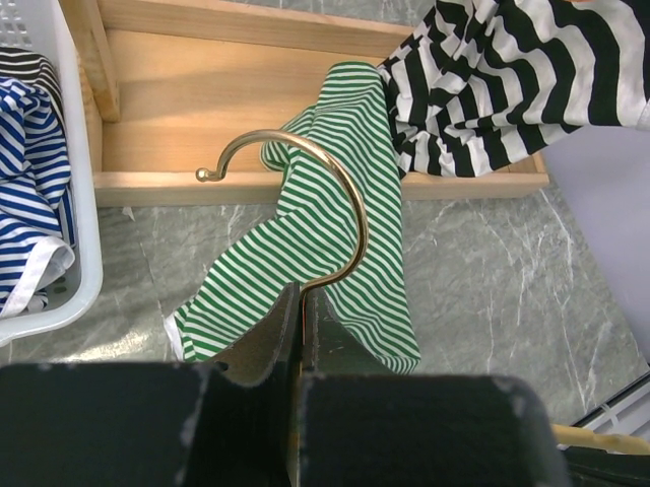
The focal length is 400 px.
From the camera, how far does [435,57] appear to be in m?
0.436

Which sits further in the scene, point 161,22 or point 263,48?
point 263,48

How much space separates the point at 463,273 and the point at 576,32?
28.8 centimetres

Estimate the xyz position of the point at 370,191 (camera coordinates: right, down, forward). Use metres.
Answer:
(0.050, -0.060, 0.432)

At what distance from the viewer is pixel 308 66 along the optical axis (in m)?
0.528

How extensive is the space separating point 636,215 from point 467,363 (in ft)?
1.088

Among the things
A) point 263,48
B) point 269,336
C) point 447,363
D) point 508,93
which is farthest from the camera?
point 263,48

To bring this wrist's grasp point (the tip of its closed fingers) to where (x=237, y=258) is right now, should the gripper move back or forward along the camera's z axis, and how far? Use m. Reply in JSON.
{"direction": "forward", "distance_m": 0.243}

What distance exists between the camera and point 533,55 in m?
0.359

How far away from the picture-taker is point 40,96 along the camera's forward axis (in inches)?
11.60

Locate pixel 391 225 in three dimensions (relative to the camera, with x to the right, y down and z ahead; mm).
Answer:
(75, -22, 439)

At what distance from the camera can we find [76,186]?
0.307m

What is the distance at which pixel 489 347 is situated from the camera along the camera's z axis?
49.8cm

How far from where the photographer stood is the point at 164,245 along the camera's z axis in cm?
41.5

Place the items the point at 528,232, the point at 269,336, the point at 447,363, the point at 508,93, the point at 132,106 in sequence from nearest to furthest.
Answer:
the point at 269,336
the point at 508,93
the point at 132,106
the point at 447,363
the point at 528,232

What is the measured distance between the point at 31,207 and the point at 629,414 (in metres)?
0.727

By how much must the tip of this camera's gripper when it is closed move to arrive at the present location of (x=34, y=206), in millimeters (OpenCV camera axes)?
(-219, -48, 156)

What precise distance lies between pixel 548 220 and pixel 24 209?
0.637 m

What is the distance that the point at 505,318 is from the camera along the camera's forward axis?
1.699 ft

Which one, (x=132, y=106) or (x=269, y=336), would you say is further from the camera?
(x=132, y=106)

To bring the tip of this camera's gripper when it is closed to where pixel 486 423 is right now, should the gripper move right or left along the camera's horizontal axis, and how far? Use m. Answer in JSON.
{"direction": "right", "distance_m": 0.019}

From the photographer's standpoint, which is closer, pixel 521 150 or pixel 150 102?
pixel 521 150

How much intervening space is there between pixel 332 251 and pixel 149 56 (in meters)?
0.318

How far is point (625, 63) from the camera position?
29.8 centimetres

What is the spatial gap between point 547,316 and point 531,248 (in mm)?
97

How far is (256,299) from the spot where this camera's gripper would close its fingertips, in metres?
0.250

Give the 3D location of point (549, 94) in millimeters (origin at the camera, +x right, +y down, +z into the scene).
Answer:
(203, -135, 352)
